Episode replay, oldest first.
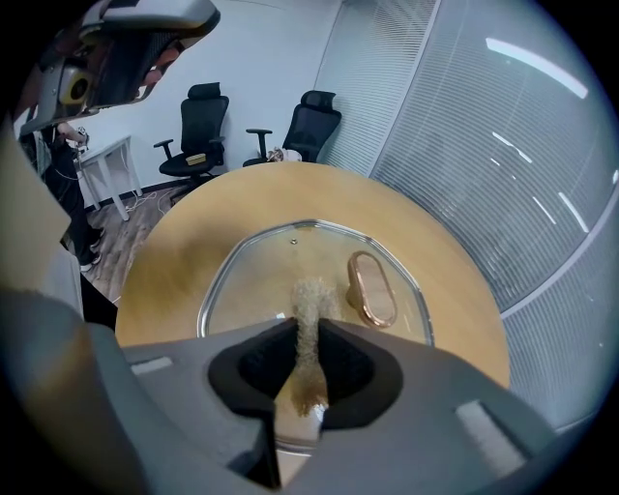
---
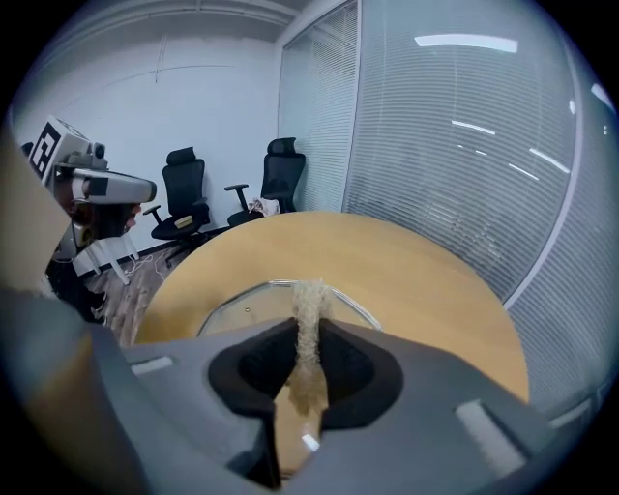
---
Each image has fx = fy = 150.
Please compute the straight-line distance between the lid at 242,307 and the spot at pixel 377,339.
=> About 241 mm
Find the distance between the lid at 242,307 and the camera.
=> About 238 mm
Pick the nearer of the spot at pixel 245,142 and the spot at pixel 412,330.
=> The spot at pixel 412,330
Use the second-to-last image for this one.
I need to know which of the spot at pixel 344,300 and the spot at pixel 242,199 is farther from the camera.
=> The spot at pixel 242,199
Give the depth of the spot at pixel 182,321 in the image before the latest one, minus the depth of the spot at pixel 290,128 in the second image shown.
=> -1145 mm
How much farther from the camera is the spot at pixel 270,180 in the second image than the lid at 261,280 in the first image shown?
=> 1264 mm
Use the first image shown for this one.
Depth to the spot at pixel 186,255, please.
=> About 159 mm
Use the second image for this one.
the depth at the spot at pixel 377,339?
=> About 67 mm
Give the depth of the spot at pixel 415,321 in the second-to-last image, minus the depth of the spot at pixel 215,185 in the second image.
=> -1356 mm
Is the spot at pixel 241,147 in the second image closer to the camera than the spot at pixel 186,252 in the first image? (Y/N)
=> N
